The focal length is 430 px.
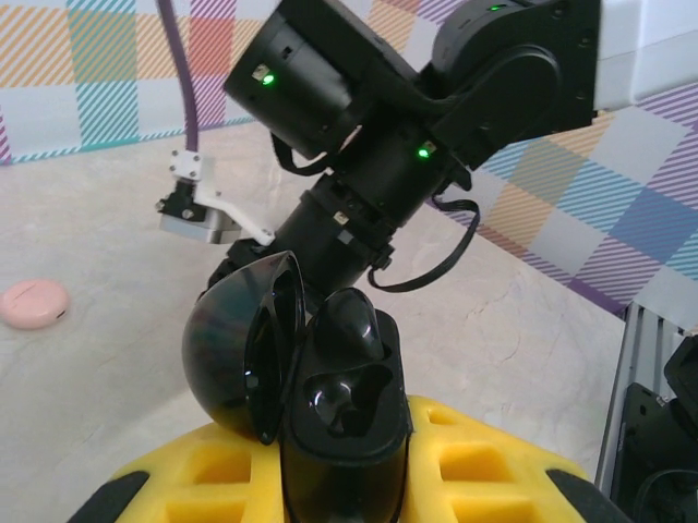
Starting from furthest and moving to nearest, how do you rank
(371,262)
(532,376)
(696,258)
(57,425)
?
(696,258) > (532,376) > (57,425) > (371,262)

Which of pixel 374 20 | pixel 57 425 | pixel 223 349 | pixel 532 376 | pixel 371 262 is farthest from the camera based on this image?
pixel 374 20

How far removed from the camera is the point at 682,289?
635 mm

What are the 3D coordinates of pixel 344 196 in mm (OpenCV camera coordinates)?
(1, -36, 234)

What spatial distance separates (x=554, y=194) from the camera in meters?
0.690

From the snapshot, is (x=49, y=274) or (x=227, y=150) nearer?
(x=49, y=274)

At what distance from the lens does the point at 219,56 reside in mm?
715

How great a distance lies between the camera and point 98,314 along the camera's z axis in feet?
1.266

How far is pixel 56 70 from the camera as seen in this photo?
0.527m

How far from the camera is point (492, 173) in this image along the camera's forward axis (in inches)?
28.95

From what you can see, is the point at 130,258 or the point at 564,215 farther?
the point at 564,215

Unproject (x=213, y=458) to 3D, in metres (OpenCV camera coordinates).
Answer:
(-0.020, 0.031, 0.067)

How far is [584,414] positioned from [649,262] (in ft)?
1.074

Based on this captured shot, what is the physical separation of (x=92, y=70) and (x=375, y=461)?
666mm

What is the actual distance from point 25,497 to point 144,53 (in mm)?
568

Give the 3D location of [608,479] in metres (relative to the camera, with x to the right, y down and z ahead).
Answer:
(0.249, 0.204, 0.398)

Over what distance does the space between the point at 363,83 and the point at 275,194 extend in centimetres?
43.9

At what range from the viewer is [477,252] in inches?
26.06

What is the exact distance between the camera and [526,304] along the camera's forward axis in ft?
1.929

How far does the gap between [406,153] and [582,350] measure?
0.454 m

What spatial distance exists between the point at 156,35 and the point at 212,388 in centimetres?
69.0

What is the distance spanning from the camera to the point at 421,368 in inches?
17.45

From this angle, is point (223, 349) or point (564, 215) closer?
point (223, 349)
